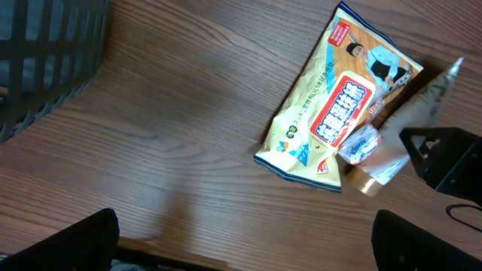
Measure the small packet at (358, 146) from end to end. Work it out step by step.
Physical size ≈ 5.9 cm
Opposite edges: (345, 160), (375, 129)
Size in pixels = sqrt((375 - 345)^2 + (160 - 129)^2) = 43 px
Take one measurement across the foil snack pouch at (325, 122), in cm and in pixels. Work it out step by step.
Physical size ≈ 23.4 cm
Opposite edges: (289, 180), (382, 34)
Size in pixels = sqrt((382 - 289)^2 + (180 - 34)^2) = 173 px
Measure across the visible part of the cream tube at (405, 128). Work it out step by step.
Physical size ≈ 20.9 cm
Opposite edges: (361, 191), (449, 68)
Size in pixels = sqrt((449 - 361)^2 + (191 - 68)^2) = 151 px
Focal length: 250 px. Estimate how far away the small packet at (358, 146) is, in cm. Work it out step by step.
Distance = focal length * physical size / size in pixels = 250 * 5.9 / 43 = 34.3 cm
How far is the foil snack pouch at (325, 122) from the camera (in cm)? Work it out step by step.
Distance = focal length * physical size / size in pixels = 250 * 23.4 / 173 = 33.8 cm
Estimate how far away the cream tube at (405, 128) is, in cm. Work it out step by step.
Distance = focal length * physical size / size in pixels = 250 * 20.9 / 151 = 34.6 cm
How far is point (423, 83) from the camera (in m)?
0.354
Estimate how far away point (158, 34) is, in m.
0.296
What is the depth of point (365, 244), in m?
0.446
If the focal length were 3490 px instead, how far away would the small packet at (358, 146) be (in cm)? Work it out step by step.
Distance = focal length * physical size / size in pixels = 3490 * 5.9 / 43 = 478.9 cm
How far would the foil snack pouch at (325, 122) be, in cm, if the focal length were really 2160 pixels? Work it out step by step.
Distance = focal length * physical size / size in pixels = 2160 * 23.4 / 173 = 292.2 cm
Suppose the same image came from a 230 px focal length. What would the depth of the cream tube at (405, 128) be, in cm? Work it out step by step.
Distance = focal length * physical size / size in pixels = 230 * 20.9 / 151 = 31.8 cm
